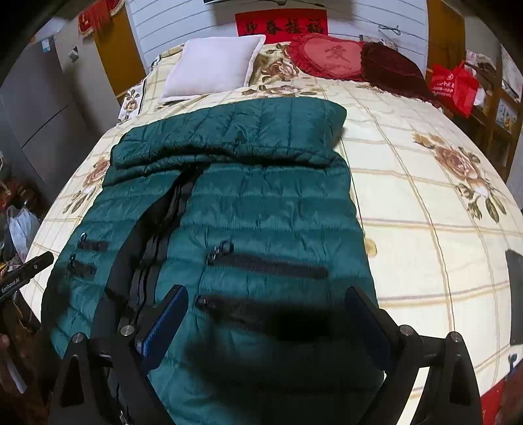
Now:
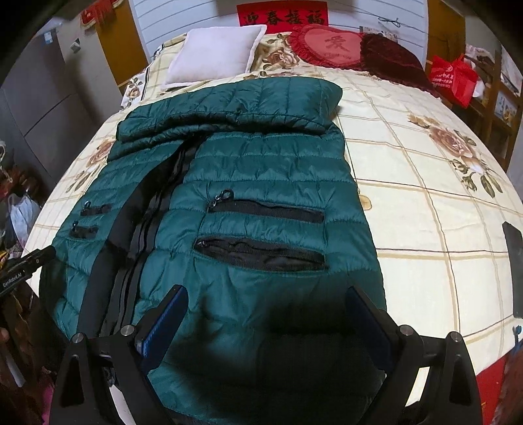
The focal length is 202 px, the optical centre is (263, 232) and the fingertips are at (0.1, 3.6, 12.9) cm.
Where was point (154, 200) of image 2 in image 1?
[151, 243]
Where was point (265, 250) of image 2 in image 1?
[268, 311]
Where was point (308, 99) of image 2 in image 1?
[312, 127]
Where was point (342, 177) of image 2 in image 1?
[347, 224]
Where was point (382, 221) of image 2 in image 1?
[387, 268]
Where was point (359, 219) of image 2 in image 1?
[364, 275]
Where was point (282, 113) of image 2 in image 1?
[284, 146]
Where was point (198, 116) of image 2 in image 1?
[194, 146]
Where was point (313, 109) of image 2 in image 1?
[317, 139]
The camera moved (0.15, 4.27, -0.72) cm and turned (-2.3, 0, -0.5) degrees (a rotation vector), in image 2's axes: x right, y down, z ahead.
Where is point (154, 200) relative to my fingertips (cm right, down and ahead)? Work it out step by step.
Match in image 1: (151, 243)
Lens distortion: too large to triangulate
Depth ≈ 21.4 cm
Right of the camera ≈ -13.0 cm
Down from the camera ≈ -3.8 cm
Offset = (right, down, depth) - fingertips = (-13.0, -3.8, 21.4) - (0.1, 3.6, 12.9) = (-13.1, -7.4, 8.5) cm
Between the fingers? no
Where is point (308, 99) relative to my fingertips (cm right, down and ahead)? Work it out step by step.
Match in image 1: (312, 127)
Lens distortion: too large to triangulate
Depth ≈ 24.6 cm
Right of the camera ≈ 6.7 cm
Down from the camera ≈ -19.7 cm
Offset = (right, down, depth) - fingertips = (6.7, -19.7, 24.6) - (0.1, 3.6, 12.9) = (6.6, -23.3, 11.7) cm
Between the fingers? no
